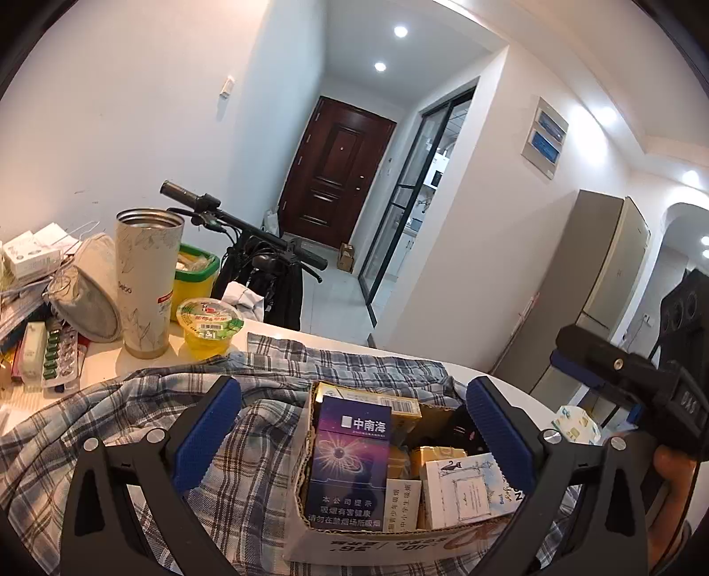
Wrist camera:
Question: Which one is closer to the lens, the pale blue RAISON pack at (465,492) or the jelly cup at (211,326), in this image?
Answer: Going with the pale blue RAISON pack.

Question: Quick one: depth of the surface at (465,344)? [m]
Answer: 1.752 meters.

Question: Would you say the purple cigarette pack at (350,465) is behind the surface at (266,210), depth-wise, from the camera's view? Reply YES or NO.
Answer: NO

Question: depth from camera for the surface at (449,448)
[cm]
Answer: Close to 20.8 centimeters.

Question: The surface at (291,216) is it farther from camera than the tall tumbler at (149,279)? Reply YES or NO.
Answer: YES

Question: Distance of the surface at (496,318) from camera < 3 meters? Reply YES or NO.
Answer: YES

